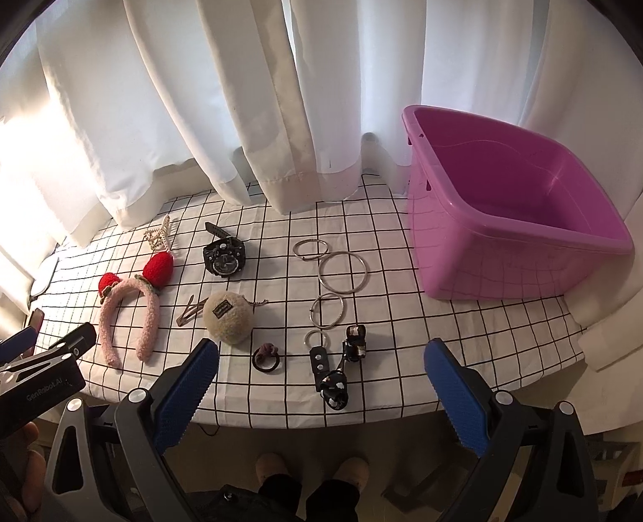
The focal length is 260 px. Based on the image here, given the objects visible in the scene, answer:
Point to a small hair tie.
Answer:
[266, 358]

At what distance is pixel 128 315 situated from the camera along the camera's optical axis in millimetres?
357

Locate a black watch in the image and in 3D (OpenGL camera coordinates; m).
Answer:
(224, 259), at (-0.142, 0.004, -0.362)

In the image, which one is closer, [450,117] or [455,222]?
[455,222]

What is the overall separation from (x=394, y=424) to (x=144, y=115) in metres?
1.241

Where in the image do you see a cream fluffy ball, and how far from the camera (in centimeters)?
(228, 318), 30.2 centimeters

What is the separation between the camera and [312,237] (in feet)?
1.370

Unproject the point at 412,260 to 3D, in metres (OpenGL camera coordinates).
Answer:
(0.139, 0.001, -0.377)

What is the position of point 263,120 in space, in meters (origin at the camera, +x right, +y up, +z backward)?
(-0.082, 0.201, -0.322)

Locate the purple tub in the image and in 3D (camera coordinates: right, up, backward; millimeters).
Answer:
(509,259), at (196, 5, -218)

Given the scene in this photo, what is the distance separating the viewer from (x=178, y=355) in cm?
31.4

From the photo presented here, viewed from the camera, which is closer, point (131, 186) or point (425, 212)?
point (425, 212)

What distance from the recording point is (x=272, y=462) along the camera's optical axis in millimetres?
743

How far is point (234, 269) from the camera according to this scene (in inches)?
14.87

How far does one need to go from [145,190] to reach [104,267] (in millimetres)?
198

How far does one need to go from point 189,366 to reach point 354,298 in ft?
0.933

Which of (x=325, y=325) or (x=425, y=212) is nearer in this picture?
(x=425, y=212)

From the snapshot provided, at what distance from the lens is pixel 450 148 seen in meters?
0.350

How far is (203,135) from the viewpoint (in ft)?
1.106

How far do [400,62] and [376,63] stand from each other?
0.218 feet

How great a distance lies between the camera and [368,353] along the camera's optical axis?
0.305 metres
